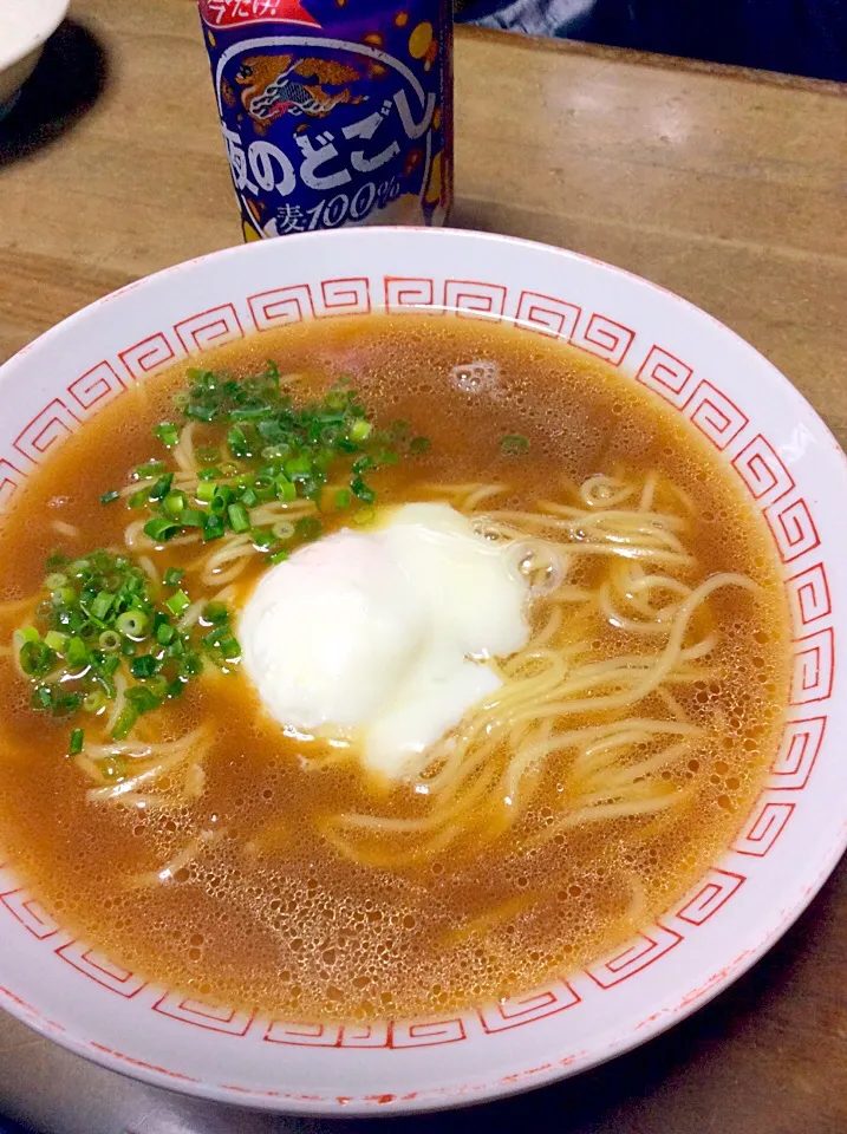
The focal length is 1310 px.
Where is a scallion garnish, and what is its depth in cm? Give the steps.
Location: (113, 640)
Edge pixels: (17, 650), (232, 631)
Apparent size = sqrt((232 - 17)^2 + (650 - 631)^2) = 216 px
Real size ≈ 5.1 cm
Distance from the camera = focal length * real size / apparent size = 1310 * 5.1 / 216 = 30.9 cm
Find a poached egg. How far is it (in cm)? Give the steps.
Location: (385, 633)
Edge pixels: (260, 692), (520, 569)
Apparent size = sqrt((520 - 260)^2 + (692 - 569)^2) = 288 px
Real size ≈ 6.7 cm
Distance from the camera = focal length * real size / apparent size = 1310 * 6.7 / 288 = 30.5 cm
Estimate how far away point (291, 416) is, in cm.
35.0
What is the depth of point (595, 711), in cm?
30.0
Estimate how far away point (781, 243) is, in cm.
40.0
